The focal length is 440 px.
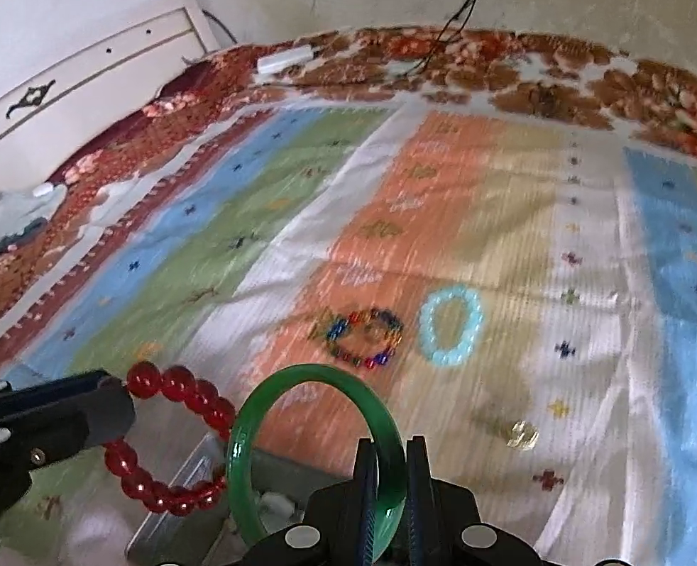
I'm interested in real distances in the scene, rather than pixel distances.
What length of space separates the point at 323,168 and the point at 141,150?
44.2 cm

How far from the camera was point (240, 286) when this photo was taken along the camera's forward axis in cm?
41.6

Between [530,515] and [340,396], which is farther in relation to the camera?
[340,396]

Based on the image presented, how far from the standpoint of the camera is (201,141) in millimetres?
750

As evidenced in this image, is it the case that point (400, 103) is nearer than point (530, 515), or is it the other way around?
point (530, 515)

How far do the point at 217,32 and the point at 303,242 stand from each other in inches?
44.14

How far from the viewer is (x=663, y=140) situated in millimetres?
587

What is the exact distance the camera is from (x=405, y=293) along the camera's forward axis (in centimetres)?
37.8

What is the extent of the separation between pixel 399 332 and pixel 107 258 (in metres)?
0.40

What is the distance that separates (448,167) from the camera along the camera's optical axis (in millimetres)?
542

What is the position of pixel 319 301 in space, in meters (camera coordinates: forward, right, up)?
(0.387, -0.026, -0.016)

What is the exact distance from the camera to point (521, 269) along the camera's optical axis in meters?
0.38

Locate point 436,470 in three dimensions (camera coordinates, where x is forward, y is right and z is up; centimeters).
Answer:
(25.3, 5.4, -11.8)

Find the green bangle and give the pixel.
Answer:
(258, 454)

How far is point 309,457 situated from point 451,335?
0.14 meters

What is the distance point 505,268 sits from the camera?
383mm

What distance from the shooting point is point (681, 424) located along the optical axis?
0.24 meters

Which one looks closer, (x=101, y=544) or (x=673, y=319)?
(x=101, y=544)
